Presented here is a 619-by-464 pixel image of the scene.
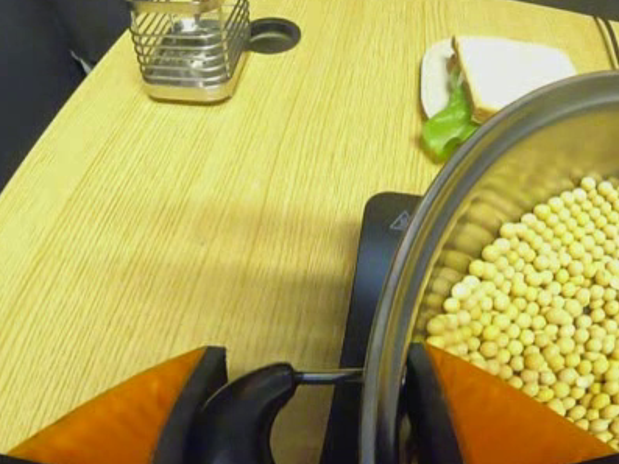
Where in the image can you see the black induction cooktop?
(374, 249)

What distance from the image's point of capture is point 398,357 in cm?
12.4

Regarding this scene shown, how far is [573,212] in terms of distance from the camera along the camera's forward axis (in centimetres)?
19.9

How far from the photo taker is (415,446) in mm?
108

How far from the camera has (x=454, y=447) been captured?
3.71 inches

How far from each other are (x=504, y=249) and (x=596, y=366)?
6.7 centimetres

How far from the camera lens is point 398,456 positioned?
109 mm

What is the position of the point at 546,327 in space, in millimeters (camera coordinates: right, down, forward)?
(90, 45, 174)

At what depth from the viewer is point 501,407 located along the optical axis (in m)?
0.108

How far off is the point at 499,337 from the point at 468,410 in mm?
73

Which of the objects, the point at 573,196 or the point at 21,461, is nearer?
the point at 21,461

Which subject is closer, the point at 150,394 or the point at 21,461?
the point at 21,461

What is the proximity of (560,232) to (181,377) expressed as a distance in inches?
6.30

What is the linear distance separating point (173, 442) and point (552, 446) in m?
0.081

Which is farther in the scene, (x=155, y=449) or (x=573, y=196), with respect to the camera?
(x=573, y=196)

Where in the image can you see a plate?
(435, 80)

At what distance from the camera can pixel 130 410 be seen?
112mm

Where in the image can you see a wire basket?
(191, 22)

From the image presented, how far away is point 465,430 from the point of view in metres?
0.100

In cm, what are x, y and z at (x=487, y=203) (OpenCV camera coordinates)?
(6.7, -1.1, 17.9)
